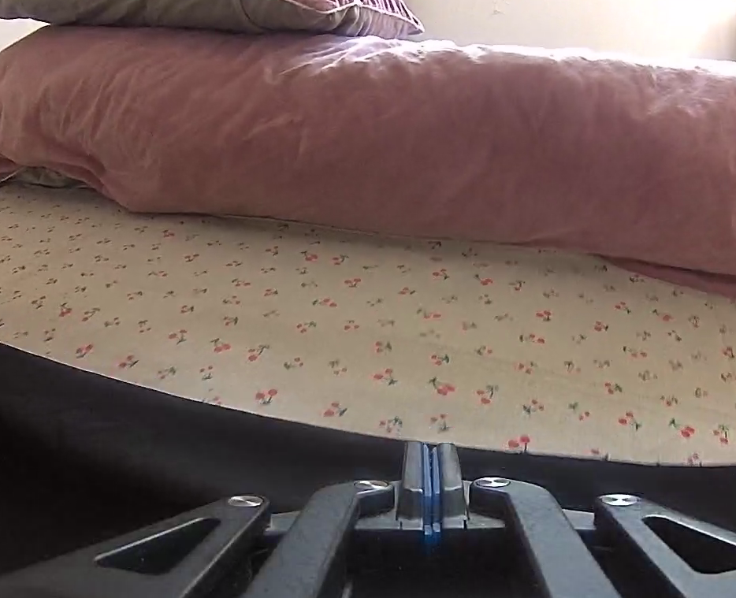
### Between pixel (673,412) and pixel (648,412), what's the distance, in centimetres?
1.9 centimetres

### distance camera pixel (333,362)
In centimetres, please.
39.5 centimetres

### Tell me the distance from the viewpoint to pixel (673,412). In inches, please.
13.5 inches

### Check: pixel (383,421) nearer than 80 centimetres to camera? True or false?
True

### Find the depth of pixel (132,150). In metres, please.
0.576 metres

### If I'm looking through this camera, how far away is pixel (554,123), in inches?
18.7 inches

